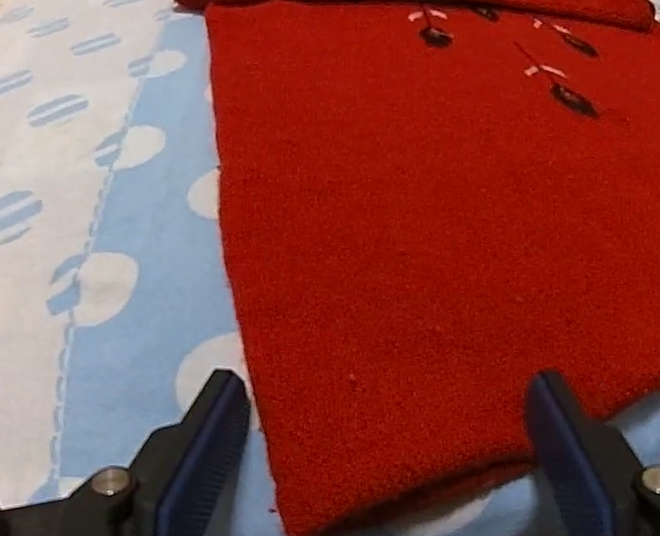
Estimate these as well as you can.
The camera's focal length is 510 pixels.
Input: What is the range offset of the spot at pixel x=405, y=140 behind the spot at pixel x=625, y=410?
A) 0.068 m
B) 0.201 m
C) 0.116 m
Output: A
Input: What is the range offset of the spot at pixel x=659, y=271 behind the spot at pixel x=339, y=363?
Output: 0.021 m.
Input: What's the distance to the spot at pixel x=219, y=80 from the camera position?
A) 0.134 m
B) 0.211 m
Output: B
